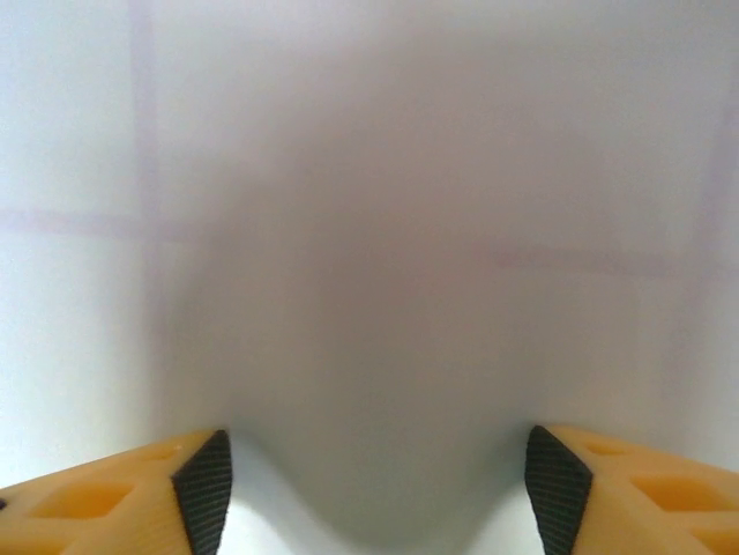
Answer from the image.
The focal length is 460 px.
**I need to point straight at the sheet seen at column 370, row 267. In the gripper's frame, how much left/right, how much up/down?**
left: 0.2 centimeters, up: 3.7 centimeters

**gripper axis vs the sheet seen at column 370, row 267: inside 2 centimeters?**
no

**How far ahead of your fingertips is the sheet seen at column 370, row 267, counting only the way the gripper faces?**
0.8 centimeters

